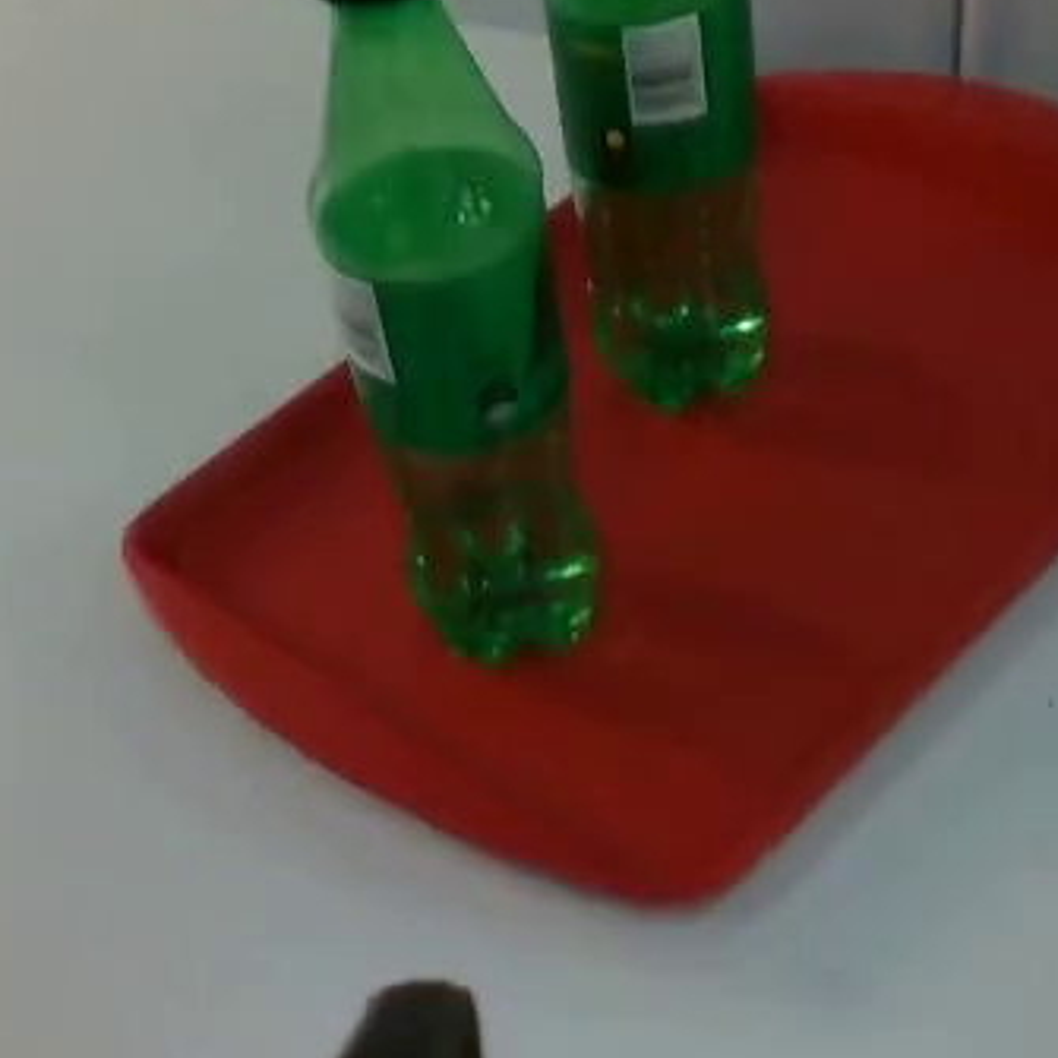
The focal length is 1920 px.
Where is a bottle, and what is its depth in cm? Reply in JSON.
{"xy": [424, 197], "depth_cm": 48.4}
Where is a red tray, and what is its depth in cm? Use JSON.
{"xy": [1015, 295], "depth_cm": 69.1}
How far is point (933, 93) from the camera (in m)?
0.74
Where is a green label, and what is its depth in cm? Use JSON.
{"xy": [655, 96], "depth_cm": 57.9}
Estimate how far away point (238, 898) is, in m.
0.55
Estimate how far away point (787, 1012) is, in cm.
50.2
